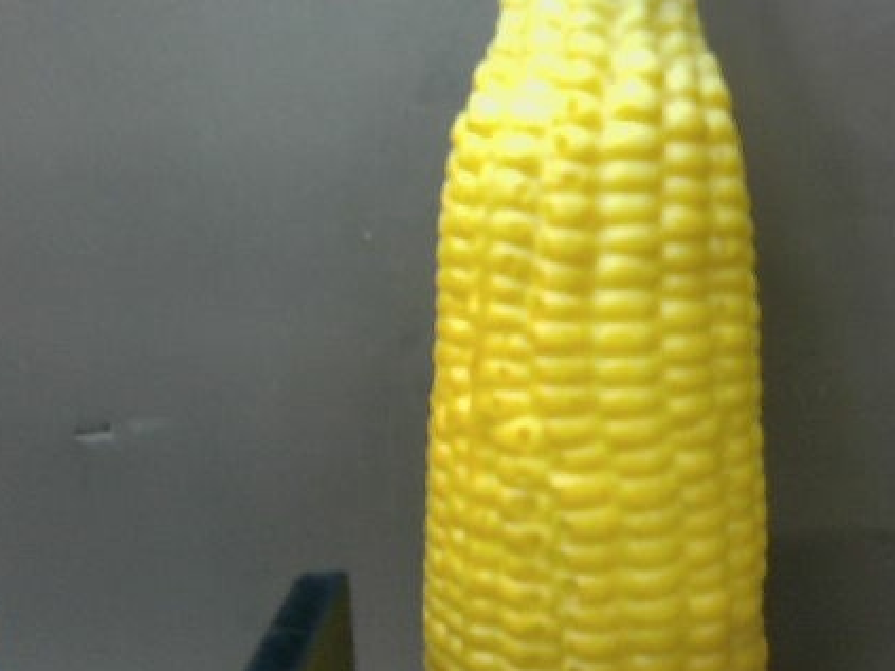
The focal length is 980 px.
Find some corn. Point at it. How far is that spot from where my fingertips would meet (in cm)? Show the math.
Where the fingertips would meet: pixel (642, 591), depth ≈ 16.0 cm
Corn: pixel (595, 542), depth ≈ 11.8 cm
Forward = object depth - fingertip depth = 11.8 - 16.0 = -4.2 cm
Right of the fingertips ≈ -0.9 cm
Down from the fingertips ≈ -2.1 cm
Distance = √(forward² + right² + down²) = √((-4.2)² + (-0.9)² + (-2.1)²) = 4.8 cm
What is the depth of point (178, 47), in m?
0.172
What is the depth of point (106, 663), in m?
0.213
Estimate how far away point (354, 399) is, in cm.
17.7
